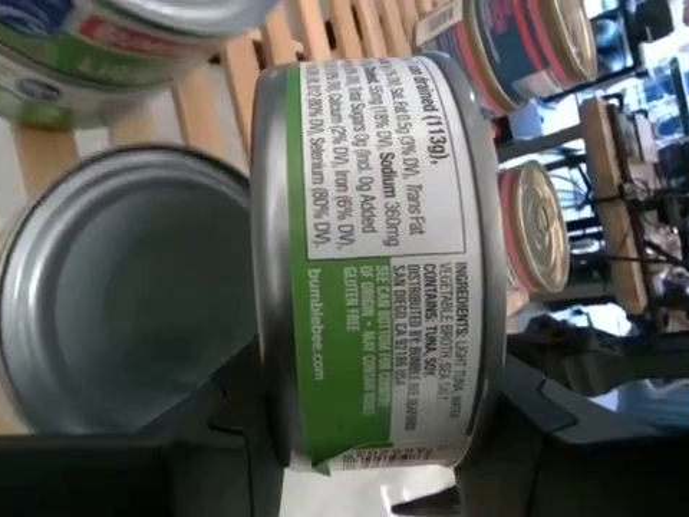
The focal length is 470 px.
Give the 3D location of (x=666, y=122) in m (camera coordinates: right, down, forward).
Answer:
(2.126, -0.898, 3.198)

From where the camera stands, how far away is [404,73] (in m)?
0.076

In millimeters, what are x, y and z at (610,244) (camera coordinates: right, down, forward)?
(925, -47, 1673)

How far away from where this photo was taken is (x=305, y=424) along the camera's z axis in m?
0.069

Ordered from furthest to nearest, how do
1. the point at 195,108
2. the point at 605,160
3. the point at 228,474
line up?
the point at 605,160 > the point at 195,108 > the point at 228,474

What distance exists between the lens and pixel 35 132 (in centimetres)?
12.4

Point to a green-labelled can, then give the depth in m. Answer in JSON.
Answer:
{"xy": [376, 259], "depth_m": 0.064}

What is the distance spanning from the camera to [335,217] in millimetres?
64

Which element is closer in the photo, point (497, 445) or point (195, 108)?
point (497, 445)

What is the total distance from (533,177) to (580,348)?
0.321m

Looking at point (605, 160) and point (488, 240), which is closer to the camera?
point (488, 240)

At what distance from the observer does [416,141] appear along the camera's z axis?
6.9 cm

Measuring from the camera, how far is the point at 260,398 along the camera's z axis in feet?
0.223

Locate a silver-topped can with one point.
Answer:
(118, 310)

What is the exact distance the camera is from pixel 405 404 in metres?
0.069

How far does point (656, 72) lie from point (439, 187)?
154.70 inches

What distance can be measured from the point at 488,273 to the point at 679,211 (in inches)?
75.94

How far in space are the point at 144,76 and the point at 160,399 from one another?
74 mm

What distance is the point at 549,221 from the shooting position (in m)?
0.313
